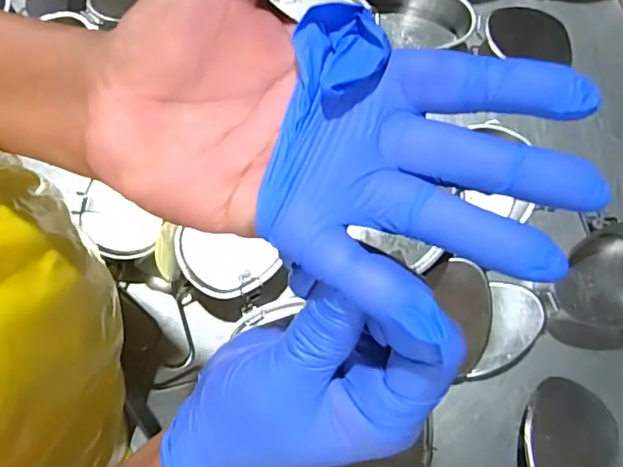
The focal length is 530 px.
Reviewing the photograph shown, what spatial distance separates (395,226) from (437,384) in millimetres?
58

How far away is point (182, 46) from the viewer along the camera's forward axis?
0.656 ft

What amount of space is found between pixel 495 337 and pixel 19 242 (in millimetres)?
549

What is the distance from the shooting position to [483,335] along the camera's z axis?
66.5 centimetres

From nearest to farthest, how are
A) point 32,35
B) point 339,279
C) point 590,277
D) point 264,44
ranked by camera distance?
point 339,279, point 264,44, point 32,35, point 590,277

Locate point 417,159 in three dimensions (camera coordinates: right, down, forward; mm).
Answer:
(39, -28, 200)

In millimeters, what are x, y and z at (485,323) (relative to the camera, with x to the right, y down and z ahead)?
(208, 107, 665)

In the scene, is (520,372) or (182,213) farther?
(520,372)

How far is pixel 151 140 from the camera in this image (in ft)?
0.67

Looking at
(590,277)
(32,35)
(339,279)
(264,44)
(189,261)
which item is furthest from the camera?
(590,277)

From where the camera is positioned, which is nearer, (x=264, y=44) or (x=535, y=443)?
(x=264, y=44)

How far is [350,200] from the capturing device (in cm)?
19.2

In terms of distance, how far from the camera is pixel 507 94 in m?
0.20

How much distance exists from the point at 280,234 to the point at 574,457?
60.3cm

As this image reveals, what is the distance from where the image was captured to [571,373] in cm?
70.1

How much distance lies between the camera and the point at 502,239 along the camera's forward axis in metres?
0.18

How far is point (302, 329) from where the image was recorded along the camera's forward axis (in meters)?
0.21

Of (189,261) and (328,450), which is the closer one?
(328,450)

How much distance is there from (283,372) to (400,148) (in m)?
0.10

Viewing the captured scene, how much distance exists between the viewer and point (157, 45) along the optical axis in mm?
200

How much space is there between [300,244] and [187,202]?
52mm

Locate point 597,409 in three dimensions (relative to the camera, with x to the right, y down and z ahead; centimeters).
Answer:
(33.6, 20.8, 66.8)

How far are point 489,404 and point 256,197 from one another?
590 millimetres
